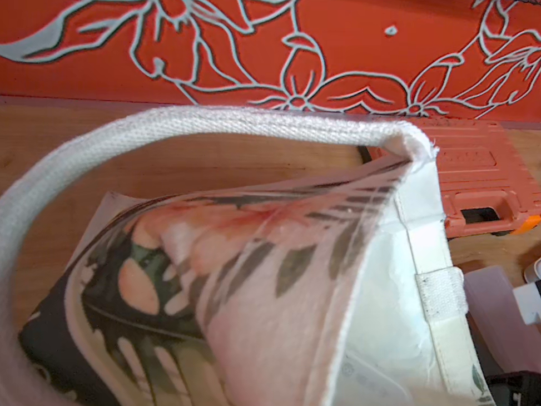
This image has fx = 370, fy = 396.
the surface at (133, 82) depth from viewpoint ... 22 in.
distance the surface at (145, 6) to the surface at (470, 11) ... 18 in.
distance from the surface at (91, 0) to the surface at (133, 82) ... 4 in.
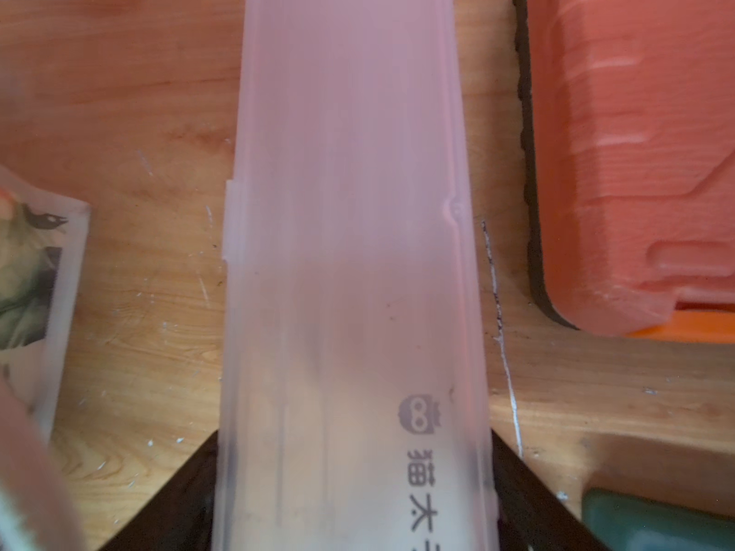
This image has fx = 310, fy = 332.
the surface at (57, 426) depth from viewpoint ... 7 in.
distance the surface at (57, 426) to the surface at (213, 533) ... 7 in.
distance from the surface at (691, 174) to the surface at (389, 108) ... 4 in.
